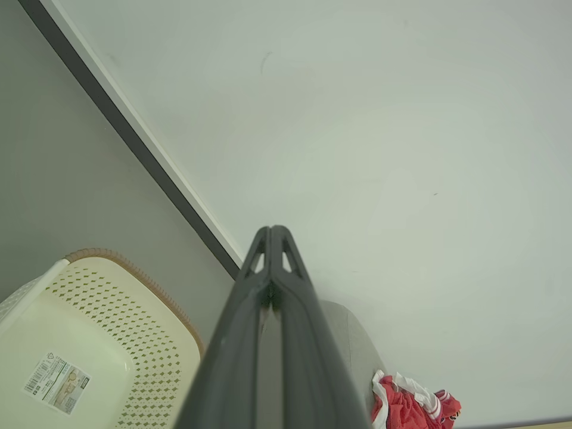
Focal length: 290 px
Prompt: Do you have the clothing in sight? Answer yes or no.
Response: yes

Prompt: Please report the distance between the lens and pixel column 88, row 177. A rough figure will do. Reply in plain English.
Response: About 53cm.

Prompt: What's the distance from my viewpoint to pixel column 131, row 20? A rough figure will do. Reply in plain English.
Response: About 48cm from the camera.

